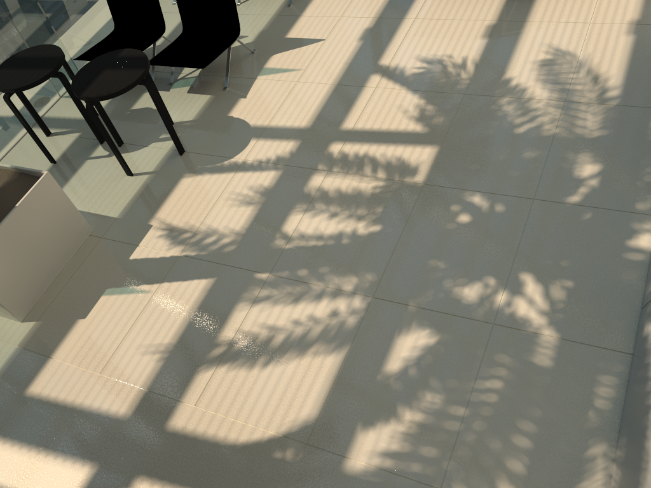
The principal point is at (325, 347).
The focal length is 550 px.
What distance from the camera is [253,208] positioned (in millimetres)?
4530

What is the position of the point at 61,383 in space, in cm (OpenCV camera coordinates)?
(-187, 26, 393)

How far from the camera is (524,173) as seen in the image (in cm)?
416

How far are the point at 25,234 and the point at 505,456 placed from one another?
3741 millimetres

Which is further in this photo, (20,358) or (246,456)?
(20,358)

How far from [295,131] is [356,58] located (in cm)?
113

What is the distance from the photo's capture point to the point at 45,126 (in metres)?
5.66

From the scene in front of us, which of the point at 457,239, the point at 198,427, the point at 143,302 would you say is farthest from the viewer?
the point at 143,302

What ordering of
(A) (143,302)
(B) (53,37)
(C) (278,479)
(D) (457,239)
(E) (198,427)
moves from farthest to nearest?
(B) (53,37) > (A) (143,302) > (D) (457,239) > (E) (198,427) > (C) (278,479)

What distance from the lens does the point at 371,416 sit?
3.33 metres

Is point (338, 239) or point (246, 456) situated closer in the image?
point (246, 456)

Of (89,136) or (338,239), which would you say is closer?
(338,239)

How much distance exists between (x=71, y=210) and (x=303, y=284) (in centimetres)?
208

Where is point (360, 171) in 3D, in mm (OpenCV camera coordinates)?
(282, -1427, 4513)

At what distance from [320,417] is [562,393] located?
1418 mm

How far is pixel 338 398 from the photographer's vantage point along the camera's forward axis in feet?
11.3

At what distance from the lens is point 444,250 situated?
3.91 metres

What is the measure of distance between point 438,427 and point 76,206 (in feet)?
12.5

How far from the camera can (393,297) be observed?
12.4 feet

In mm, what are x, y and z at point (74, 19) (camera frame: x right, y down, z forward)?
(-2725, -3562, 6021)

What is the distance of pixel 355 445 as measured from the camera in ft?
10.7

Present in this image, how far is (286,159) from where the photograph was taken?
4.78 metres

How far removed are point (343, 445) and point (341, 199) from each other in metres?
2.07
